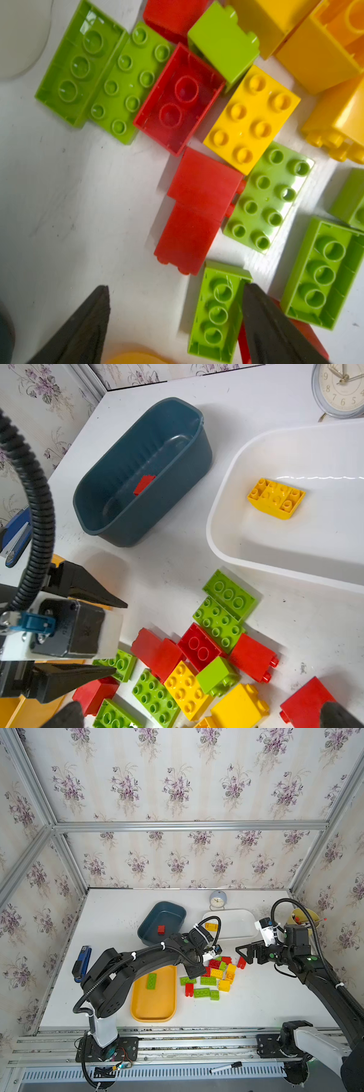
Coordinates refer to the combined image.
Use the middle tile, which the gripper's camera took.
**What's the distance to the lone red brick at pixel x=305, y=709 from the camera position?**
around 195 mm

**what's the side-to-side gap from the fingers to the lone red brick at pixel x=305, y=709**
86 mm to the right

